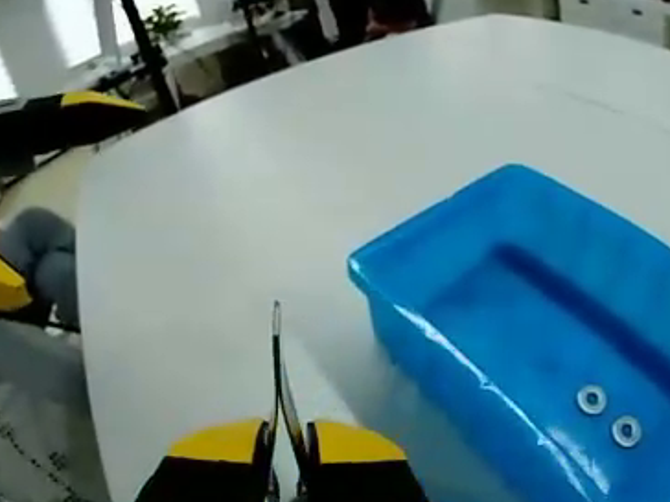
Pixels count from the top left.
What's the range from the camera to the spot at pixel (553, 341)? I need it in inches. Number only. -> 6.8
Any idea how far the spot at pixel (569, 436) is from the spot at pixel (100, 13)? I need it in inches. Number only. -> 41.8
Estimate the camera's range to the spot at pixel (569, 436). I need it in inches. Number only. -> 5.2
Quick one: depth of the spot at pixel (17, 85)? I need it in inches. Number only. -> 104.5
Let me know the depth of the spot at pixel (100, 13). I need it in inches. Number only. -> 26.4
